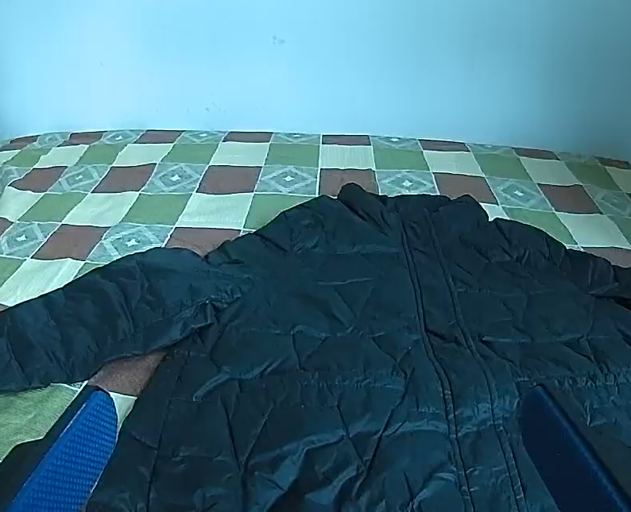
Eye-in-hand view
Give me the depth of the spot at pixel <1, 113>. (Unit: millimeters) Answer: 1073
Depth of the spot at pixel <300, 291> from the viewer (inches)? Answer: 20.5
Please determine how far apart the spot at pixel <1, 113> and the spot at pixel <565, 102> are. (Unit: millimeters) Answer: 1387
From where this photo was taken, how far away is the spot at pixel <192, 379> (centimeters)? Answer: 40.0
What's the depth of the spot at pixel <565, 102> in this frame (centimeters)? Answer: 92.9
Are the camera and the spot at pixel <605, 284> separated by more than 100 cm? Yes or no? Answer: No.
